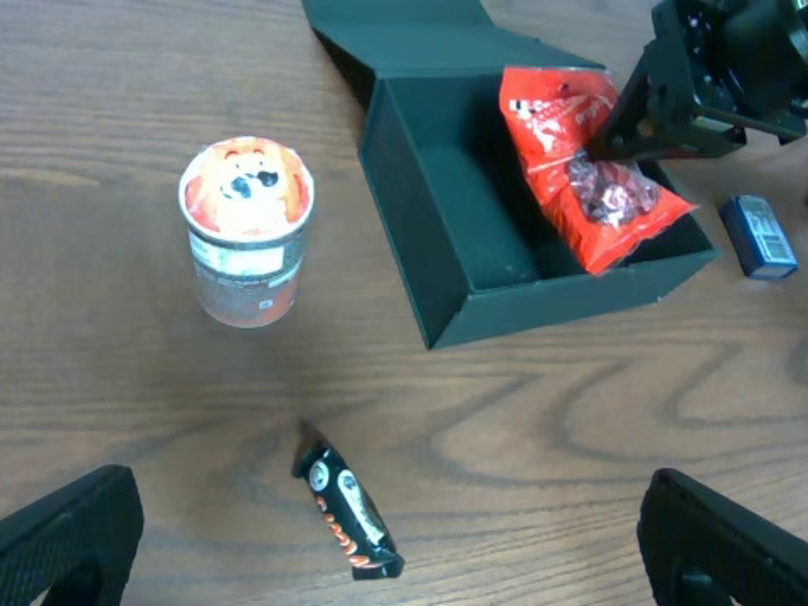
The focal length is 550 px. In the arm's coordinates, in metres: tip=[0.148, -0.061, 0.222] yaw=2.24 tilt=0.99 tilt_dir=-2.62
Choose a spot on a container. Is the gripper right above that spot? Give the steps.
Container: at (244, 192)
Spot straight below the gripper: (284, 575)
Offset right in the picture ≈ -0.044 m
Offset up in the picture ≈ 0.178 m
Picture right, in the arm's axes = (cos(yaw), sin(yaw)) = (cos(2.24), sin(2.24)) = (-0.620, 0.784)
Picture up, in the arm's axes = (-sin(yaw), cos(yaw)) = (-0.784, -0.620)
Move = offset right × picture right + offset up × picture up = -0.044 × (-0.620, 0.784) + 0.178 × (-0.784, -0.620) = (-0.112, -0.145) m
New position = tip + move = (0.148, -0.061) + (-0.112, -0.145) = (0.036, -0.206) m
Length of the move = √((-0.112)² + (-0.145)²) = 0.183 m
Lined up (within 0.02 m)? 0.183 ≥ 0.02, so no
